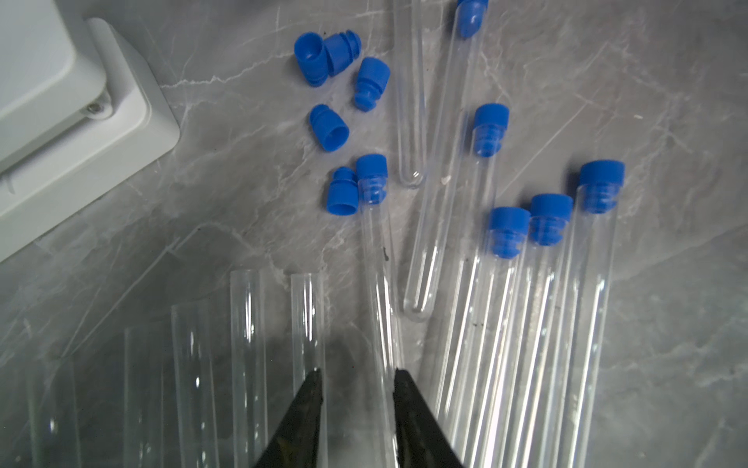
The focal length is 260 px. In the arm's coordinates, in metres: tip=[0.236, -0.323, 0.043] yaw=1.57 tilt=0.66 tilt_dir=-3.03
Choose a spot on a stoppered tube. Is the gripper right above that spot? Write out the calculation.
Stoppered tube: pixel (371, 174)
Where the gripper would land: (368, 360)
Error right in the picture ≈ 0.003 m
Error up in the picture ≈ 0.081 m
Picture right, in the arm's axes = (cos(yaw), sin(yaw)) = (cos(1.57), sin(1.57)) = (0.001, 1.000)
Picture up, in the arm's axes = (-sin(yaw), cos(yaw)) = (-1.000, 0.001)
Move = error right × picture right + error up × picture up = 0.003 × (0.001, 1.000) + 0.081 × (-1.000, 0.001) = (-0.081, 0.003) m
Goal = tip + move = (0.236, -0.323) + (-0.081, 0.003) = (0.155, -0.320) m
Length of the move = √((-0.081)² + 0.003²) = 0.081 m
Lined up (within 0.02 m)? 0.081 ≥ 0.02, so no
